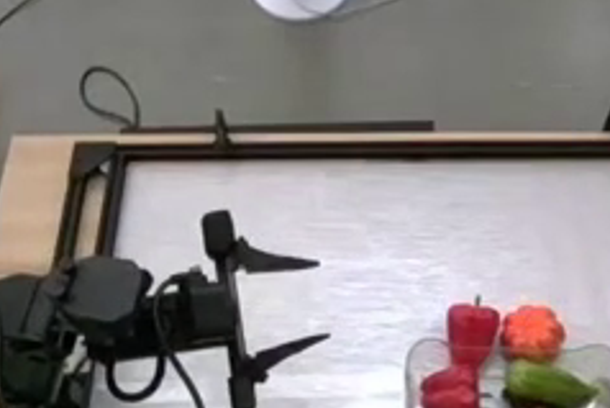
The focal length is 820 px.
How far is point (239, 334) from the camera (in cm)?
75.6
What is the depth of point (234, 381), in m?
0.725
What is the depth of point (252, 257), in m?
0.747
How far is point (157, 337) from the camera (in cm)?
72.4
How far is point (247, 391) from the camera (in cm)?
72.5
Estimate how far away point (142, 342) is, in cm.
72.2
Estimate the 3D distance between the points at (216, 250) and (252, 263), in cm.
3.4
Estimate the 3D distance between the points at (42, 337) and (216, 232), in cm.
17.4
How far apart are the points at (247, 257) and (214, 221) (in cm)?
4.4
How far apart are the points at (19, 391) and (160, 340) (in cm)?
26.3
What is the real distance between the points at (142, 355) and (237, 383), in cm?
9.0
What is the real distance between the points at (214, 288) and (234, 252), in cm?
8.1
